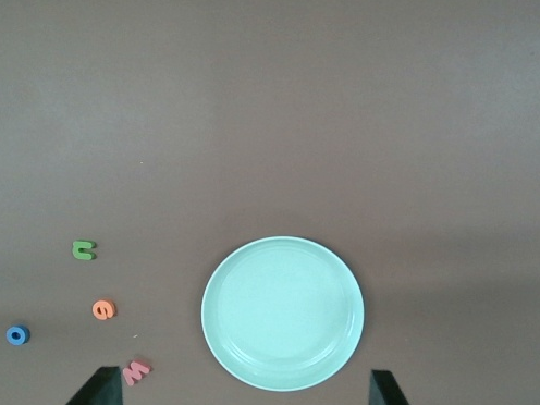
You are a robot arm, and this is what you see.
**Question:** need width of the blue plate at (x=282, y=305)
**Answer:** 19.8 cm, roughly.

